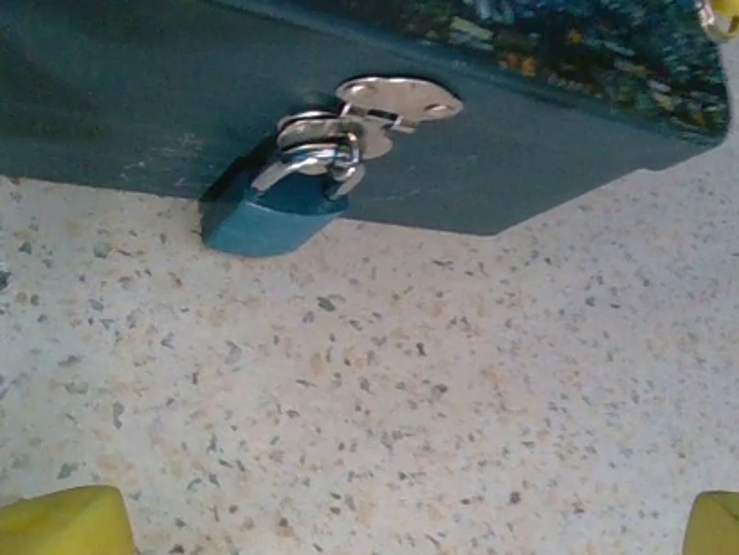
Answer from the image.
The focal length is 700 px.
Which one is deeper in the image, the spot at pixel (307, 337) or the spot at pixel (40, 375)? The spot at pixel (307, 337).
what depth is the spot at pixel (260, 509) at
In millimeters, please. Roughly 152 millimetres.
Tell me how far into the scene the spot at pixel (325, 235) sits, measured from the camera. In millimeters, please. Roughly 178 millimetres.
